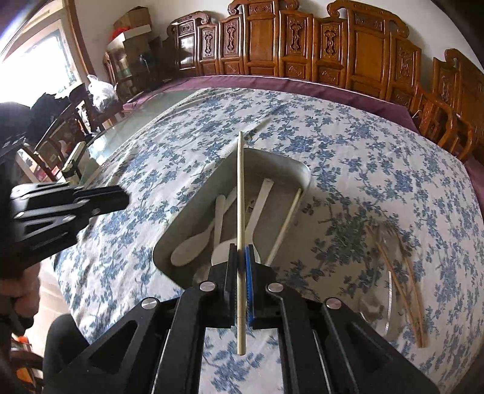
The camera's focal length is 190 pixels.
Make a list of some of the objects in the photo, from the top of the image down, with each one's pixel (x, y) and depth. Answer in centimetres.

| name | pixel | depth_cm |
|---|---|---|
| gray metal tray | [288, 175] | 26.7 |
| white plastic spoon | [188, 249] | 22.9 |
| white plastic spoon | [220, 255] | 20.4 |

